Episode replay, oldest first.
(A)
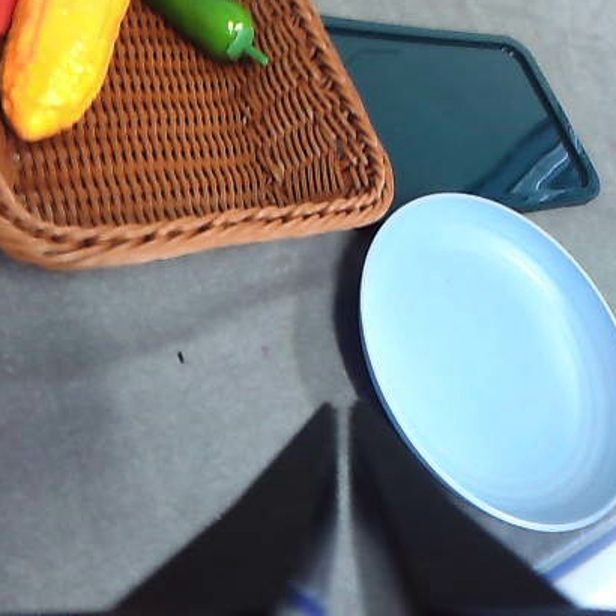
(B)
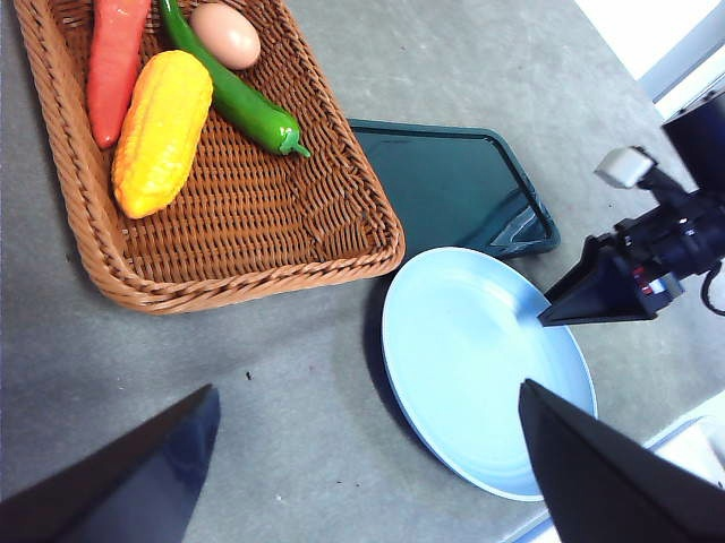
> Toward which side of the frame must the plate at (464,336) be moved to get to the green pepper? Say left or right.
left
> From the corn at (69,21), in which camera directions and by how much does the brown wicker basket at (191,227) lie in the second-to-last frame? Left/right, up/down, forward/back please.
right 59 millimetres, down 92 millimetres, back 27 millimetres
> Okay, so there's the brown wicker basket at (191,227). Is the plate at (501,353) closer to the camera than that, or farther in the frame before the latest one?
farther
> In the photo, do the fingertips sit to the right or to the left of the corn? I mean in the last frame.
right
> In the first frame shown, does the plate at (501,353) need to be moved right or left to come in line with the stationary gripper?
left
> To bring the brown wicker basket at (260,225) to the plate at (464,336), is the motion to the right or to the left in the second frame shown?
right
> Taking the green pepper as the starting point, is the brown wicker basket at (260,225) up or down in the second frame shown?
down
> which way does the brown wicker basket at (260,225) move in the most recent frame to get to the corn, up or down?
up
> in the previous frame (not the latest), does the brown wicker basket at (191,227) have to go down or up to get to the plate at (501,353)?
down
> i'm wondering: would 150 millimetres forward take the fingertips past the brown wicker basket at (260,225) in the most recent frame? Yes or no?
no
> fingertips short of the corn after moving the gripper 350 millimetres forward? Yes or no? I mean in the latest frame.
no
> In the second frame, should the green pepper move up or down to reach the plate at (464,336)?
down
